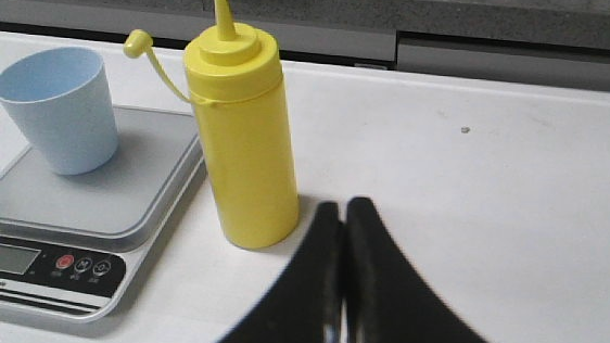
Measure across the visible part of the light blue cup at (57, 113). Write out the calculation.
Physical size ≈ 10.0 cm
Edge pixels: (45, 51), (70, 174)
Apparent size = √((70 − 45)² + (174 − 51)²) = 126 px
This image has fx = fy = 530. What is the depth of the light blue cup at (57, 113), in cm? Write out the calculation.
Distance = focal length × physical size ÷ apparent size = 530 × 10.0 ÷ 126 = 42.1 cm
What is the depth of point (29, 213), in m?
0.41
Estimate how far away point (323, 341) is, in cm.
6.6
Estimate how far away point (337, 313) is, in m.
0.07
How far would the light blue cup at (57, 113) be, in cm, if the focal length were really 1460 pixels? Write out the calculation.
Distance = focal length × physical size ÷ apparent size = 1460 × 10.0 ÷ 126 = 115.9 cm
